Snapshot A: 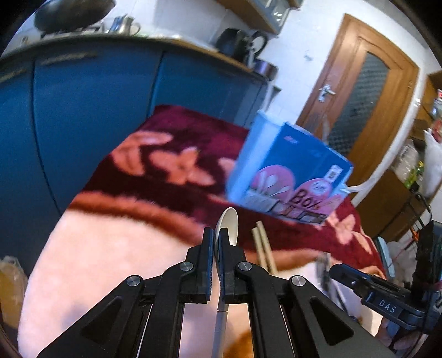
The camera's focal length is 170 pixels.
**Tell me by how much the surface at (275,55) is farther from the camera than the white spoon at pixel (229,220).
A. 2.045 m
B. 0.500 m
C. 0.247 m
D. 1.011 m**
D

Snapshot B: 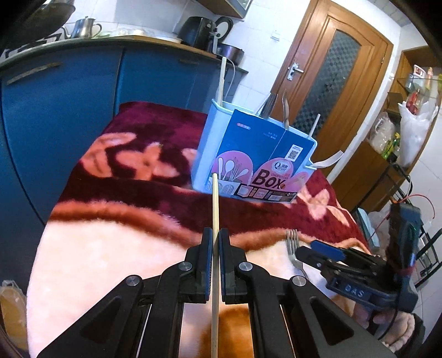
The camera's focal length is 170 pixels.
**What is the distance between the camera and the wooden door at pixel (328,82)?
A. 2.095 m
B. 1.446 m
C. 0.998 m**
C

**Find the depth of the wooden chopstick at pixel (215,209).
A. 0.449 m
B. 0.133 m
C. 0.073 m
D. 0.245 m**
B

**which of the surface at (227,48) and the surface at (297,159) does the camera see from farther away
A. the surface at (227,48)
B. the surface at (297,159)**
A

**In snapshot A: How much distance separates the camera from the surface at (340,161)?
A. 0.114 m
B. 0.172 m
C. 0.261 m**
B

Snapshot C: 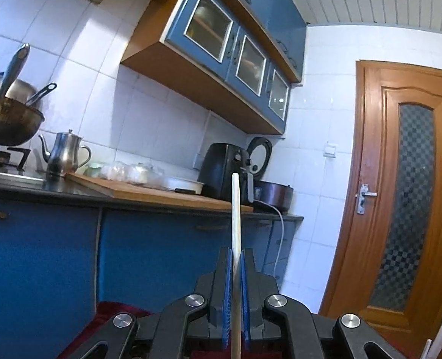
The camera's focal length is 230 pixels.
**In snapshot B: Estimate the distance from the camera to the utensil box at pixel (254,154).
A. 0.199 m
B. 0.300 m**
A

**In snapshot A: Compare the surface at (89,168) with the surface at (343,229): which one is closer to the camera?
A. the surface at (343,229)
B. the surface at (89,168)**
A

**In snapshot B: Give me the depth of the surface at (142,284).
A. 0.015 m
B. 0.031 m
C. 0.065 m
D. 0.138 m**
C

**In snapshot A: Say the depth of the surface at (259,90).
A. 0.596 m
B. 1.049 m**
B

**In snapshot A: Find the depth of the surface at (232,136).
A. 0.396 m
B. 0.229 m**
A

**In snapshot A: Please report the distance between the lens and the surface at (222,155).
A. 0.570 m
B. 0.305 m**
B

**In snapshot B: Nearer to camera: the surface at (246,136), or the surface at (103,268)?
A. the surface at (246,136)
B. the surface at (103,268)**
B

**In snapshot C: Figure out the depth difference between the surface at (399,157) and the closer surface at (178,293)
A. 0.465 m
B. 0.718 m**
A

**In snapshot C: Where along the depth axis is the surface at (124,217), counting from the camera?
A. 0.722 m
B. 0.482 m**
B

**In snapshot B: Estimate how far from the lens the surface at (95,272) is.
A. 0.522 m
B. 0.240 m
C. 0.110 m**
C

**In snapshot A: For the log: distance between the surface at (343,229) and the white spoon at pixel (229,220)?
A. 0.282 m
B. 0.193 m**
A

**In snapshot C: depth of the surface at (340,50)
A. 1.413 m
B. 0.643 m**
A

